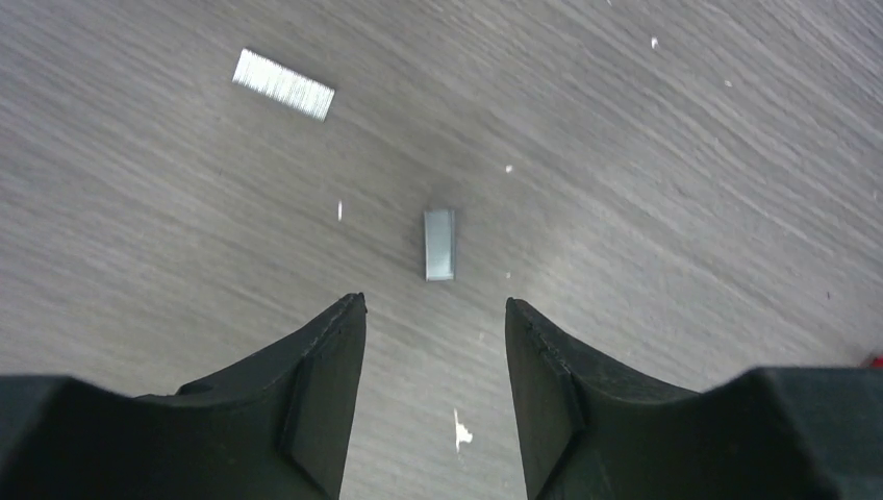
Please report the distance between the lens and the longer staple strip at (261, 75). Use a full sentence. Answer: The distance from the camera to the longer staple strip at (261, 75) is 16.1 cm.
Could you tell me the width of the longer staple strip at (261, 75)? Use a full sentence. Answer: The breadth of the longer staple strip at (261, 75) is about 1.2 cm.
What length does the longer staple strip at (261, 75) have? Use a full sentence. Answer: Based on the photo, the length of the longer staple strip at (261, 75) is estimated at 3.4 cm.
